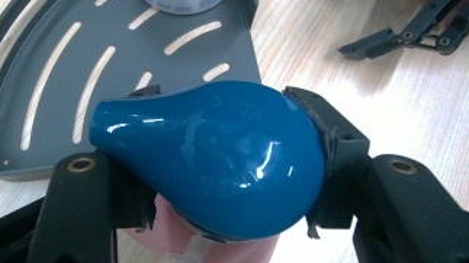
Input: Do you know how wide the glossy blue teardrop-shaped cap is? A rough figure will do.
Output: 0.05 meters.
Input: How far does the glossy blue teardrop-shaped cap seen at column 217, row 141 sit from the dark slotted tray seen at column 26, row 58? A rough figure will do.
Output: 0.25 meters.
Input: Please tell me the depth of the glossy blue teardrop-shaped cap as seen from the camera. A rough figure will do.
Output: 0.07 meters.
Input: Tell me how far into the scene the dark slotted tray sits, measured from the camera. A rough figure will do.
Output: 0.27 meters.
